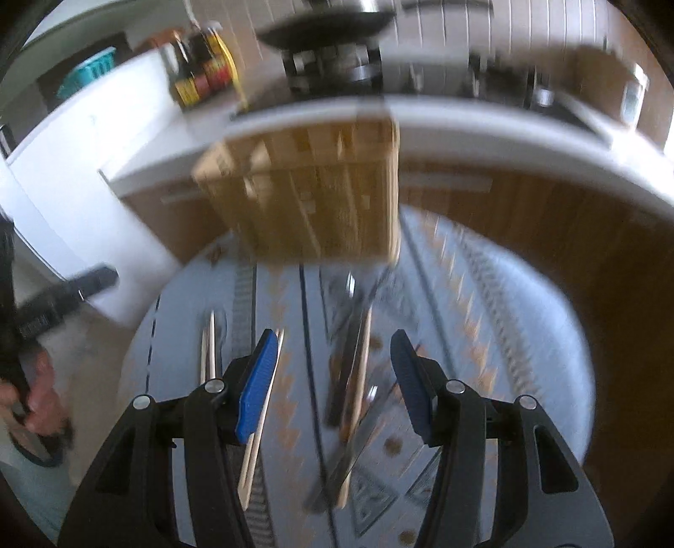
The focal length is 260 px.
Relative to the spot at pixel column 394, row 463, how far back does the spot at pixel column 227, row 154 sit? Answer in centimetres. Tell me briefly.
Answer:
6.5 centimetres farther.
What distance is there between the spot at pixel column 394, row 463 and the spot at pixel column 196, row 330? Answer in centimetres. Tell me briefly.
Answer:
Straight line: 26.5 centimetres.
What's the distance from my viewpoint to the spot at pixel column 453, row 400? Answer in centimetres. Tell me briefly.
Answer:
About 6.6 centimetres from the camera.
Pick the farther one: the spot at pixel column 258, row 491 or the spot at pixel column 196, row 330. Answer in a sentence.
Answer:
The spot at pixel column 196, row 330 is further.
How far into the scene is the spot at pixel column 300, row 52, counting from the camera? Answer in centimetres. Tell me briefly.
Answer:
38.8 centimetres from the camera.
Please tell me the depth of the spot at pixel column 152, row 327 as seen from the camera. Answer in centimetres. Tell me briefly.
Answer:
Estimated at 30.1 centimetres.
